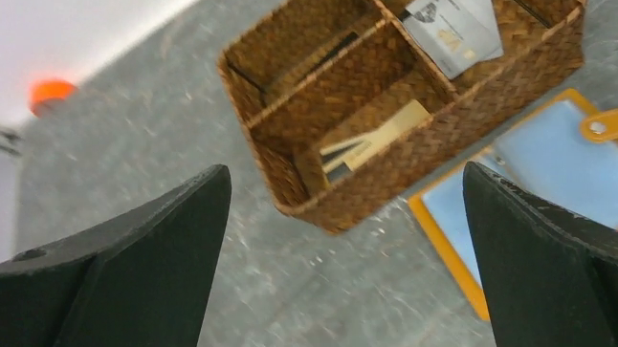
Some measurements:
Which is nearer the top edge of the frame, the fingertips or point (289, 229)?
The fingertips are closer to the top edge than point (289, 229).

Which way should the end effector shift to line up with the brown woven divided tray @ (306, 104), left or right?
My answer: left.

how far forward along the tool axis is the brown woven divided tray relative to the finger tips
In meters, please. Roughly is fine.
The brown woven divided tray is 0.15 m ahead.

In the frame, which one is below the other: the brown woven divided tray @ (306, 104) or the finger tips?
In the frame, the finger tips are below the brown woven divided tray @ (306, 104).

